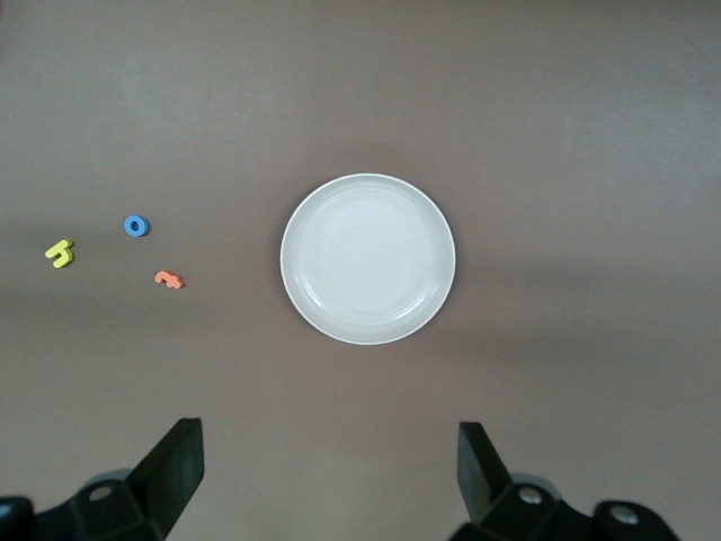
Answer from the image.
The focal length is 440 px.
Operator: i need the depth for the surface at x=308, y=504
Give it in cm.
Robot: 60.0
Operator: the surface at x=327, y=517 vs the surface at x=12, y=176, which is further away
Robot: surface at x=327, y=517
Operator: What's the straight distance from the surface at x=12, y=176 over to the surface at x=133, y=202, in cm?
Robot: 14.4
Operator: Please give distance of the surface at x=210, y=348 from the surface at x=199, y=153. Give it in cm.
Robot: 23.9
Operator: depth from camera for the surface at x=133, y=202
Give it in cm.
Robot: 51.1
Operator: Camera-to-surface at x=210, y=348 range, in cm?
Robot: 55.1
Operator: Kindly provide the distance between the surface at x=327, y=517 and the surface at x=376, y=254. Give it in cm.
Robot: 38.1
Operator: Let me know the depth of the surface at x=199, y=153. Give it in cm.
Robot: 49.6
